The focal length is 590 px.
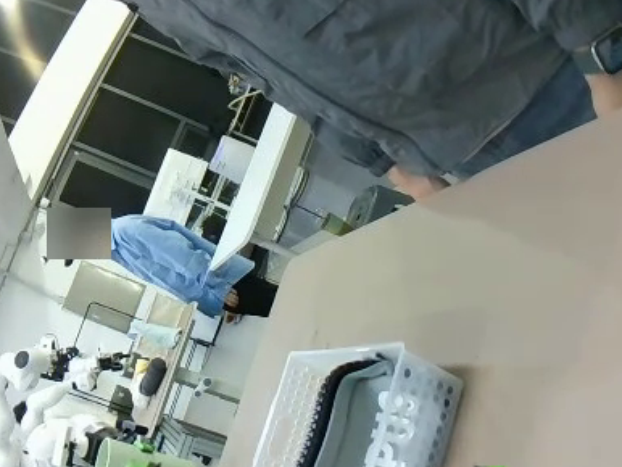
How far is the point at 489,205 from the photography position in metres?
0.63

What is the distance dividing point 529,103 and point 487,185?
11.7 cm

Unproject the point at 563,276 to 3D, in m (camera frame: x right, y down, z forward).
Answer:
(0.209, 0.031, 0.458)

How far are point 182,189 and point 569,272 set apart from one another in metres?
6.04

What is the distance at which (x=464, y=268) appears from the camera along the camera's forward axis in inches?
25.37

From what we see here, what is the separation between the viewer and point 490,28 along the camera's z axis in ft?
1.63

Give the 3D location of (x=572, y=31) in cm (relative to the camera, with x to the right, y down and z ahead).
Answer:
(22.1, -17.5, 44.7)

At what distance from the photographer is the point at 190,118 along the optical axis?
21.564 ft

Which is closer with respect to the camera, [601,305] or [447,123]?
[601,305]

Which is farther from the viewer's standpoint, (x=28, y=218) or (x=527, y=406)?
(x=28, y=218)

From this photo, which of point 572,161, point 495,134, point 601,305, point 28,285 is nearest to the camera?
point 601,305

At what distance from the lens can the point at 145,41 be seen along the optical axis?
6.31 metres

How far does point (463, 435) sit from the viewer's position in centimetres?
49.7

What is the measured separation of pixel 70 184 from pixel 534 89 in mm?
6505

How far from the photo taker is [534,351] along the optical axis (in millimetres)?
461

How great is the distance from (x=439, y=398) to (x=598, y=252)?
0.18m

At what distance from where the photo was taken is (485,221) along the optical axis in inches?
24.52
